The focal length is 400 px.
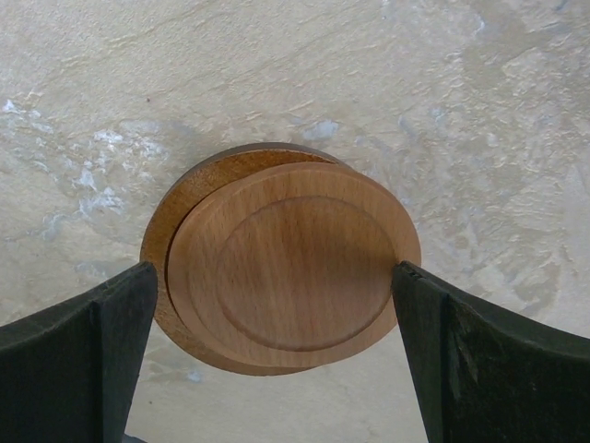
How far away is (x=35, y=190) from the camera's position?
0.550 feet

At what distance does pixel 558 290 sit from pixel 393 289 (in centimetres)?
12.8

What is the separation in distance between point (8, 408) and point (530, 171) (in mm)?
211

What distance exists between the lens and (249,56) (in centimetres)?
15.7

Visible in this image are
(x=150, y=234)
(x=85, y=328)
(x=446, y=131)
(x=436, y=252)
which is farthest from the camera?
(x=436, y=252)

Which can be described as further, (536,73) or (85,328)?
(536,73)

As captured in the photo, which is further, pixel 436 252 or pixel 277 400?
pixel 277 400

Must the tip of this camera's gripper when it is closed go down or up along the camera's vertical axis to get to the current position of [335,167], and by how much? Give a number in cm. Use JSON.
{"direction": "up", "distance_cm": 3.7}

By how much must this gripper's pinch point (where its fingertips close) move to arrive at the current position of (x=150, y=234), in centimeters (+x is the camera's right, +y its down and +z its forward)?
(-4.8, -1.2, 0.4)

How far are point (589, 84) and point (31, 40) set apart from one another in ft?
0.748

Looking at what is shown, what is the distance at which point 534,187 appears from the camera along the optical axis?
0.641 feet

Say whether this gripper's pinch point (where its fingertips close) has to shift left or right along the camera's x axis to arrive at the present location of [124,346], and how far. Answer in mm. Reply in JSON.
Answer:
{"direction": "left", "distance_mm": 42}

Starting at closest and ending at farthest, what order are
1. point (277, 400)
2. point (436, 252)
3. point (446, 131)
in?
1. point (446, 131)
2. point (436, 252)
3. point (277, 400)

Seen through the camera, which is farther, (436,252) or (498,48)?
(436,252)

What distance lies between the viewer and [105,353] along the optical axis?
103 millimetres

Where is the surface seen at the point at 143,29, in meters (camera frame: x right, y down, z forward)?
(-0.057, -0.072, 0.148)

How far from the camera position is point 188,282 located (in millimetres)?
151

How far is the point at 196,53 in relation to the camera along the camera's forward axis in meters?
0.154

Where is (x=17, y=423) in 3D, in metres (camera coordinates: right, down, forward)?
(-0.049, 0.036, 0.068)

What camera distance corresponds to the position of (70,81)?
0.152 meters

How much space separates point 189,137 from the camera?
6.55 inches

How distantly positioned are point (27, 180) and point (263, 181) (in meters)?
0.107

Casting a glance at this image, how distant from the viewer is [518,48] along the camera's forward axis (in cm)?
16.8

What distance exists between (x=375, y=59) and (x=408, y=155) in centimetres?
4.4

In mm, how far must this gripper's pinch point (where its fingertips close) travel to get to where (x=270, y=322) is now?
24

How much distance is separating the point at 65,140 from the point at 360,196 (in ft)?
0.399

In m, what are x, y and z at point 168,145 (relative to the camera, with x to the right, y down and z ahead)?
(-0.054, -0.032, 0.167)
